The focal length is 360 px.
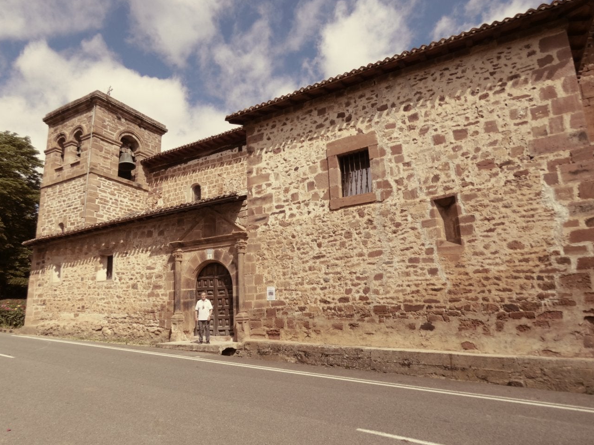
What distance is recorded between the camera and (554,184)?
6.42 metres

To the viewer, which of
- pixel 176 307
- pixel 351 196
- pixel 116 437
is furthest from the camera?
pixel 176 307

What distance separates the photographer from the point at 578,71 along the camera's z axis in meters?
8.22

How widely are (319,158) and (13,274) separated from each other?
814 inches

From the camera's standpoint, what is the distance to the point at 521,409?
4.43 meters

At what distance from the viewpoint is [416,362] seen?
6.67m

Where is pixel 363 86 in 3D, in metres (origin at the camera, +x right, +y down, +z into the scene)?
(1.57, -3.21, 8.67)

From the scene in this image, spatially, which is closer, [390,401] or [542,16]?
[390,401]

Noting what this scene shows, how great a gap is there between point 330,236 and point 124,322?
26.3ft

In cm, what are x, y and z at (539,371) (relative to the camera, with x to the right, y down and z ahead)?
(383, 235, 579)

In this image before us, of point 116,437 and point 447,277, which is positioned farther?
point 447,277

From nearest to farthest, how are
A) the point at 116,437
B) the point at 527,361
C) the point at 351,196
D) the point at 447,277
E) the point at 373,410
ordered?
the point at 116,437 → the point at 373,410 → the point at 527,361 → the point at 447,277 → the point at 351,196

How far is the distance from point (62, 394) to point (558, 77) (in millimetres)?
9523

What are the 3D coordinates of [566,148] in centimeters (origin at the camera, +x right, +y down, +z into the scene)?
(468, -128, 645)

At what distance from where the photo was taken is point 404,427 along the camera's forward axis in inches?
144

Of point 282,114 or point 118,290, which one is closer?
point 282,114

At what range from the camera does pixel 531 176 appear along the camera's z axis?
660cm

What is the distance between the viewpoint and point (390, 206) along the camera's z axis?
7.80m

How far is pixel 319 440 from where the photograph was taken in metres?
3.26

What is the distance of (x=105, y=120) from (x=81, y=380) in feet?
47.6

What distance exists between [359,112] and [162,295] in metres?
7.99

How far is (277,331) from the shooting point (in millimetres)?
8687

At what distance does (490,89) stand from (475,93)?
27 centimetres
